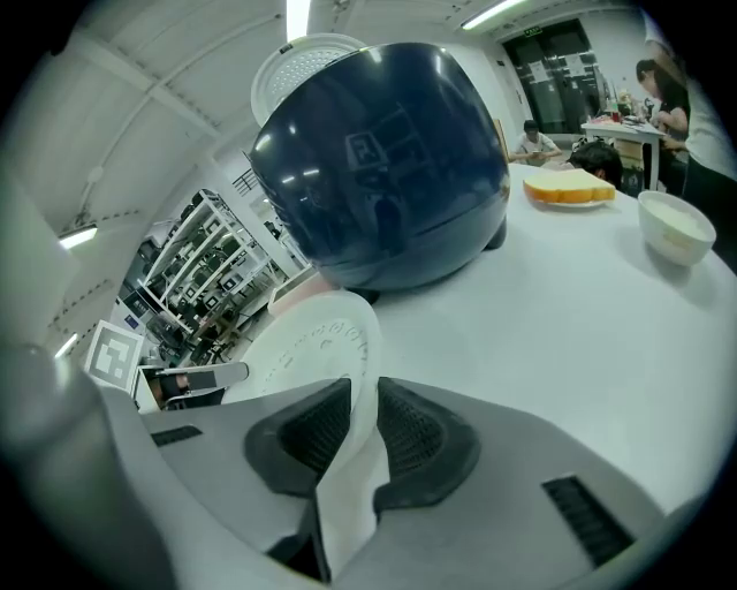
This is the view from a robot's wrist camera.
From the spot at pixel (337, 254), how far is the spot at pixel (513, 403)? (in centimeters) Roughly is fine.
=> 18 centimeters or so.
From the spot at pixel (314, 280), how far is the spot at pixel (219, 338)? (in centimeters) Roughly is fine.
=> 287 centimeters or so.
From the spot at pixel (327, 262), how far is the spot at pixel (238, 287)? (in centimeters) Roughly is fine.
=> 288 centimeters or so.
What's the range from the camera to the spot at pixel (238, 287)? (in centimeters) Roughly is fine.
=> Somewhere near 234 centimeters.
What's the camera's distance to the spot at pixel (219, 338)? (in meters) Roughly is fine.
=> It's roughly 2.11 meters from the lens.
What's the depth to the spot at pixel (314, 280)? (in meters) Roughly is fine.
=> About 0.28 meters from the camera.
